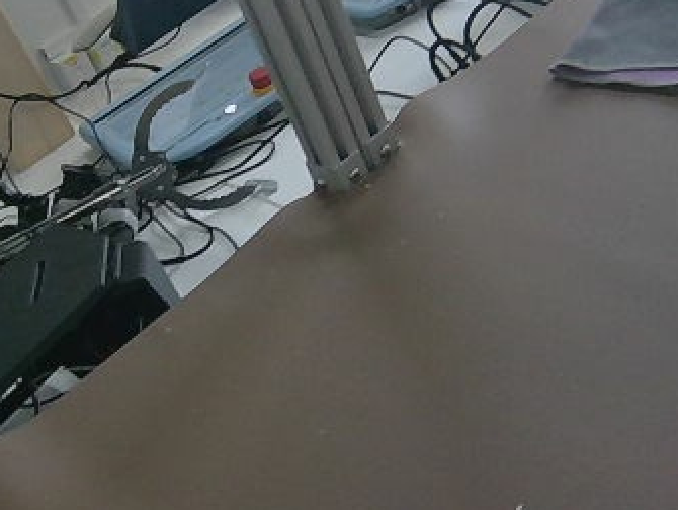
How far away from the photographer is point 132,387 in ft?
1.986

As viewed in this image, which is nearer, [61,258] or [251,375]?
[251,375]

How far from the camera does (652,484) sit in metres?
0.441

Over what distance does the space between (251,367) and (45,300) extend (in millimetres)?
192

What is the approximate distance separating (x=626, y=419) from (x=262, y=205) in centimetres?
51.1

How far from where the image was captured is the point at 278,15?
2.006 ft

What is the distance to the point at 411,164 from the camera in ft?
2.278

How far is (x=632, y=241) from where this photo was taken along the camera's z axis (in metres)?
0.562

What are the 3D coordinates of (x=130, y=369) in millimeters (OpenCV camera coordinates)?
(-139, 76, 621)

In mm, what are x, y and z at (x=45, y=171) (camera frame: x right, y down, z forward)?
(-366, -105, 1144)

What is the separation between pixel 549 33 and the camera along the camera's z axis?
0.776m

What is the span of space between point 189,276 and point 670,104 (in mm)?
433

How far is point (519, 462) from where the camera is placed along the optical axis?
471mm

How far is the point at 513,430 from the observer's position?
0.487 metres

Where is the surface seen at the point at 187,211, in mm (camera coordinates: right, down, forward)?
(-155, -44, 950)

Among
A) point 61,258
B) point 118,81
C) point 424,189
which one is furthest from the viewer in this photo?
point 118,81

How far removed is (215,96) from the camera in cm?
107.4

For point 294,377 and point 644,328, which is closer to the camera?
point 644,328

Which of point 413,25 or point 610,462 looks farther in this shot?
point 413,25

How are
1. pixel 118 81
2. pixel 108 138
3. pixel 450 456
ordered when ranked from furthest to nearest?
pixel 118 81 > pixel 108 138 > pixel 450 456

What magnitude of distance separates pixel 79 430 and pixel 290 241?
0.641ft

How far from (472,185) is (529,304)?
129 mm

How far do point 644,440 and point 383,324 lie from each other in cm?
16.9
